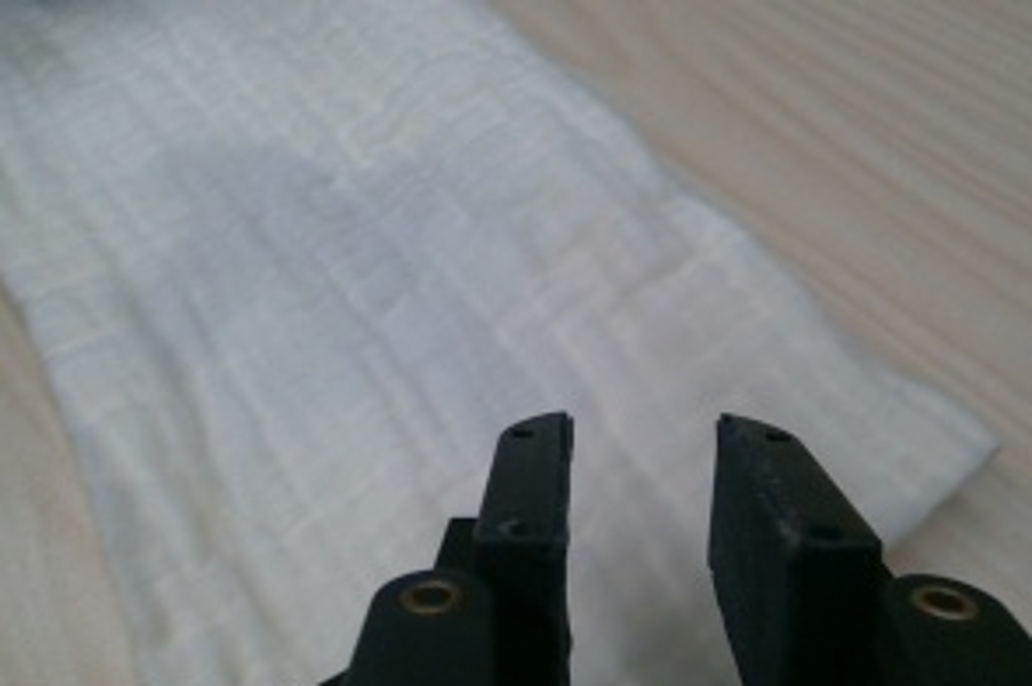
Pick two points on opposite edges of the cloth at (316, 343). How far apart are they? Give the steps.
Actual size ≈ 16.1 cm
Endpoints: (117, 579), (552, 67)
Apparent size = √((552 − 117)² + (579 − 67)²) = 672 px
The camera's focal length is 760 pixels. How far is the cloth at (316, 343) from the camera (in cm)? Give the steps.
Depth = focal length × actual size / apparent size = 760 × 16.1 / 672 = 18.2 cm
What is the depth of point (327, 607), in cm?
14.0
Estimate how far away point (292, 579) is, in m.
0.14
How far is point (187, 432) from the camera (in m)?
0.16
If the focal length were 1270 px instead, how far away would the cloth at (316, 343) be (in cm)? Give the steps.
Depth = focal length × actual size / apparent size = 1270 × 16.1 / 672 = 30.4 cm
